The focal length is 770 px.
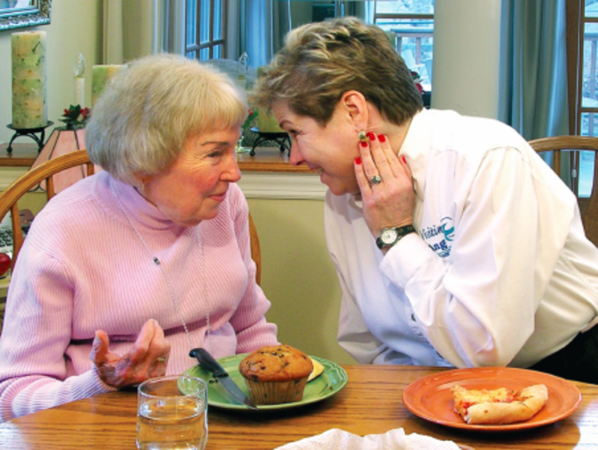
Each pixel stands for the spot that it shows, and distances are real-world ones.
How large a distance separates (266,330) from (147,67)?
1.96 ft

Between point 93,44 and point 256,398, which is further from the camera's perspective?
point 93,44

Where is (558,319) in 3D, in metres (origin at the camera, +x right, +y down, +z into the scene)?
(0.45, 0.16, 1.33)

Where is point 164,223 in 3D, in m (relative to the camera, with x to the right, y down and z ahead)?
(-0.25, 0.00, 1.44)

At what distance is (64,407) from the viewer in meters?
1.04

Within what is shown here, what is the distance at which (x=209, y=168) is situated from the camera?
1.40 metres

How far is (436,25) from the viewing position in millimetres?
2854

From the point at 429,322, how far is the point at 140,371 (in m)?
0.46

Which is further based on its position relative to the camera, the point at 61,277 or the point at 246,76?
the point at 246,76

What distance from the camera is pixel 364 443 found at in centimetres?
81

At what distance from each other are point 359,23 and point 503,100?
4.03 m

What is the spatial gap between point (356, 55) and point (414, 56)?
5193 mm

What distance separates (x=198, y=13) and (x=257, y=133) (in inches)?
116

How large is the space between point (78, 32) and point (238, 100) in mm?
1748

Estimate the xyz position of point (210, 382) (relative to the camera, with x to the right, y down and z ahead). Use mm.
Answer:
(-130, 231, 1133)

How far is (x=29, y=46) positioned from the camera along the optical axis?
2.16 m

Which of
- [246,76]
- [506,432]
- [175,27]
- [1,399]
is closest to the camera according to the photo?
[506,432]

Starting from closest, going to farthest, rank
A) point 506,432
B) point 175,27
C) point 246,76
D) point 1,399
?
point 506,432
point 1,399
point 246,76
point 175,27

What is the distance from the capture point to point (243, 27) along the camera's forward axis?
20.0 feet

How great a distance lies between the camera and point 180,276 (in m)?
1.42

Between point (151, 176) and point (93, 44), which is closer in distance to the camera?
point (151, 176)

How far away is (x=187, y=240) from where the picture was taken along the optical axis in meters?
1.46

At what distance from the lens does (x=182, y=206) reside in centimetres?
140
